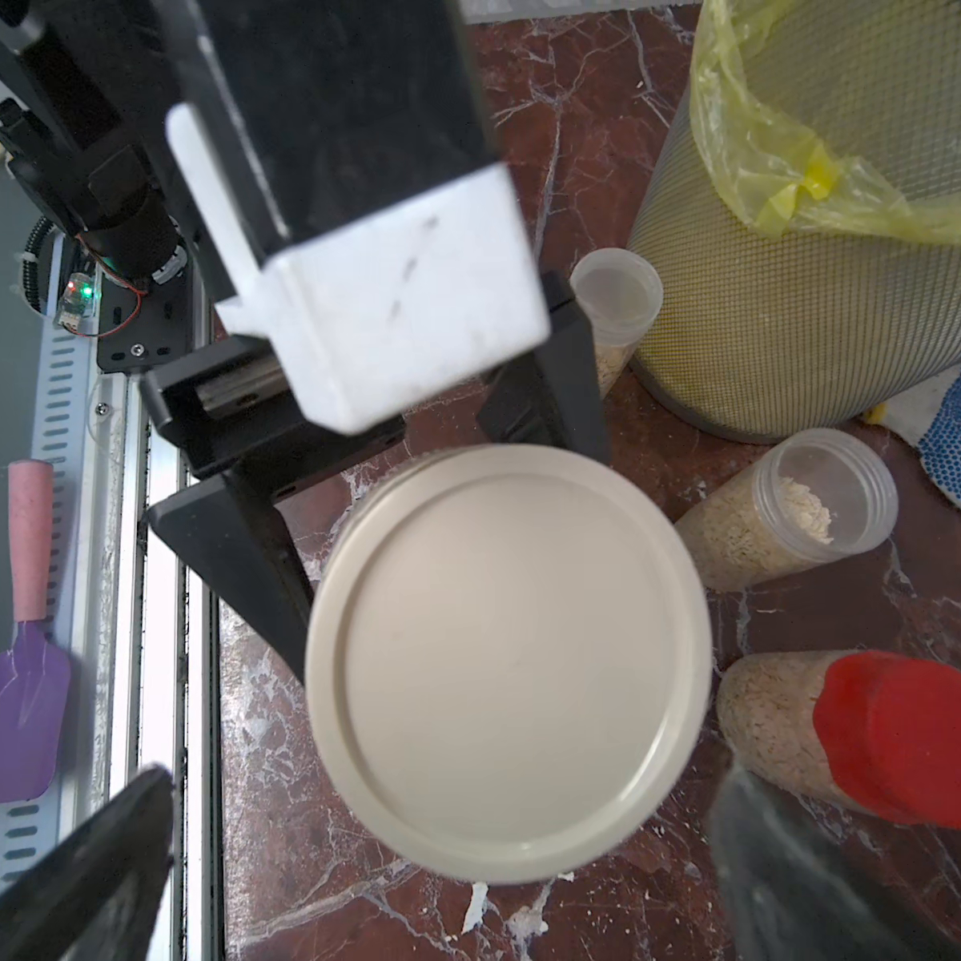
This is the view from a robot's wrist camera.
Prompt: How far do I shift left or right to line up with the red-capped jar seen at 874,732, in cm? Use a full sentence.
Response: Laterally, the red-capped jar seen at 874,732 lies away from the gripper tips by 19.2 centimeters to the right.

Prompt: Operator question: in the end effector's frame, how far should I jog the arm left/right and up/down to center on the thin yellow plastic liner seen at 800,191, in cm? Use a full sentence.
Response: The alignment correction needed for the thin yellow plastic liner seen at 800,191 in the gripper's frame is 15.4 centimeters to the right and 8.9 centimeters up.

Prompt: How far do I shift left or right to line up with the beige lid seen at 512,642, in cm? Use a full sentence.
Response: Laterally, the beige lid seen at 512,642 lies away from the gripper tips by 1.4 centimeters to the right.

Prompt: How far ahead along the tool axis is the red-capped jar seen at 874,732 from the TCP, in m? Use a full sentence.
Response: The approach-axis offset between the TCP and the red-capped jar seen at 874,732 is 0.107 meters.

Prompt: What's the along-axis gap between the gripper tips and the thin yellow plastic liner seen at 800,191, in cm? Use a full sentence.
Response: The thin yellow plastic liner seen at 800,191 lies ahead of the gripper tips, along the gripper axis, by 19.9 centimeters.

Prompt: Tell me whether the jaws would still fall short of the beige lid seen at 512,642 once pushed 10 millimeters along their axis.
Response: yep

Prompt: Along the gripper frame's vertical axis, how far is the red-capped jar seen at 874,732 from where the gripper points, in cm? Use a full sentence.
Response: The up/down move of the end effector in its own frame that lines it up with the red-capped jar seen at 874,732 is 11.0 centimeters down.

